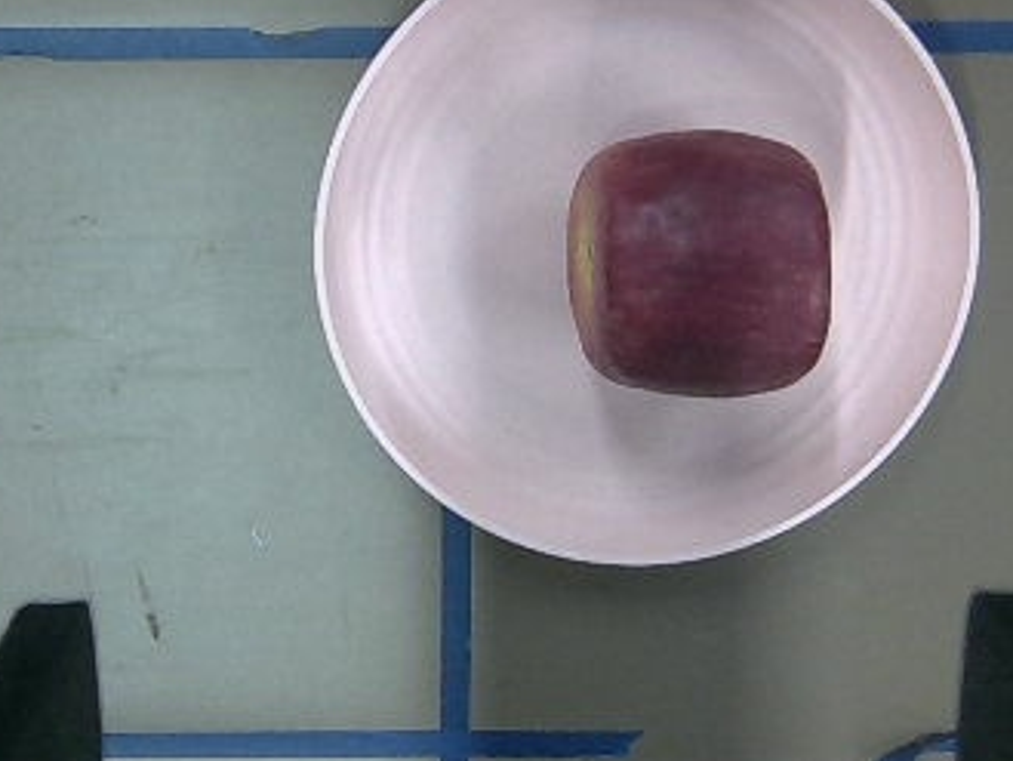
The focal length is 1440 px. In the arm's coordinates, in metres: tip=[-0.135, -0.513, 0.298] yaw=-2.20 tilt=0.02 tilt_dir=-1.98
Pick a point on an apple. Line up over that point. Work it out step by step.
Apple: pixel (694, 226)
Where the gripper would land: (465, 219)
Gap right in the picture ≈ 0.058 m
Gap up in the picture ≈ 0.009 m
Picture right, in the arm's axes = (cos(yaw), sin(yaw)) = (cos(-2.20), sin(-2.20)) = (-0.589, -0.808)
Picture up, in the arm's axes = (-sin(yaw), cos(yaw)) = (0.808, -0.589)
Move = gap right × picture right + gap up × picture up = 0.058 × (-0.589, -0.808) + 0.009 × (0.808, -0.589) = (-0.027, -0.052) m
Goal = tip + move = (-0.135, -0.513) + (-0.027, -0.052) = (-0.162, -0.565) m
Length of the move = √((-0.027)² + (-0.052)²) = 0.059 m
Already lined up (within 0.02 m)? 0.059 ≥ 0.02, so no
